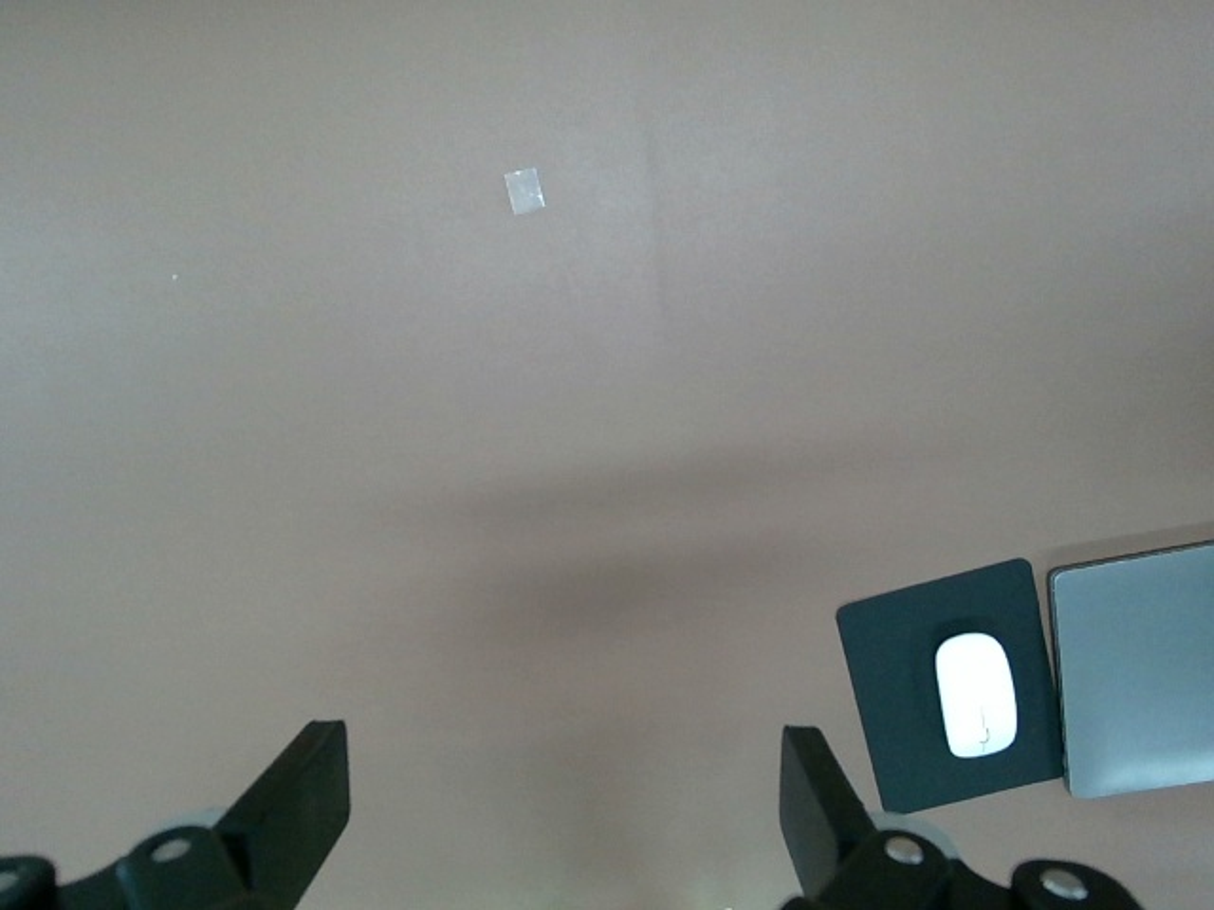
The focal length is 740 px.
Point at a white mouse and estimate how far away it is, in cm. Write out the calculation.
Position in the image: (972, 662)
Edge pixels: (942, 700), (1013, 688)
Apparent size = √((1013 − 942)² + (700 − 688)²) = 72 px
Physical size ≈ 5.8 cm
Distance = focal length × physical size ÷ apparent size = 740 × 5.8 ÷ 72 = 59.6 cm
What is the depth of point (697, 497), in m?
0.591
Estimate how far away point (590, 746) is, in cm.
63.8
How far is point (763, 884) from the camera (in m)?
0.663
